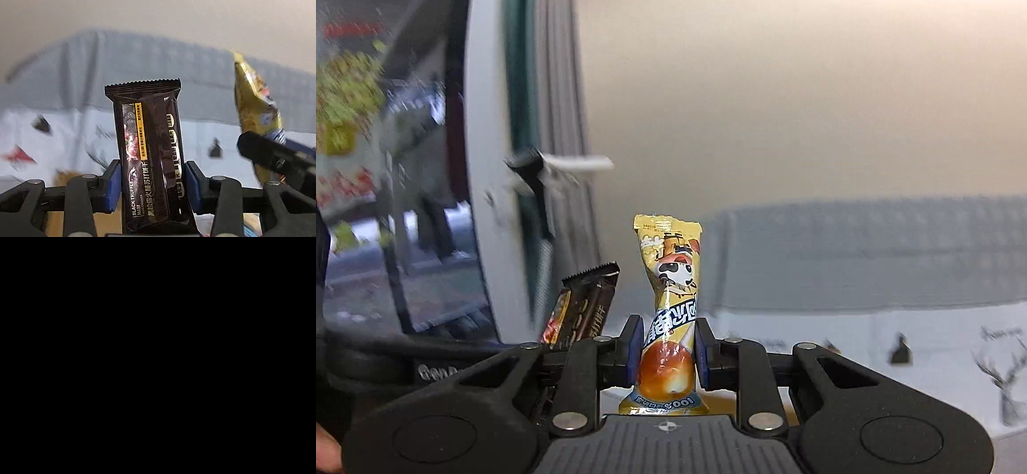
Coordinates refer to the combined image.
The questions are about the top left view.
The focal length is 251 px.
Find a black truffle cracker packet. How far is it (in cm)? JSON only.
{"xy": [150, 150], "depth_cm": 14.4}
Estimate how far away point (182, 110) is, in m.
0.820
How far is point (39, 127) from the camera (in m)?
0.641
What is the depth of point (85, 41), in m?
0.789
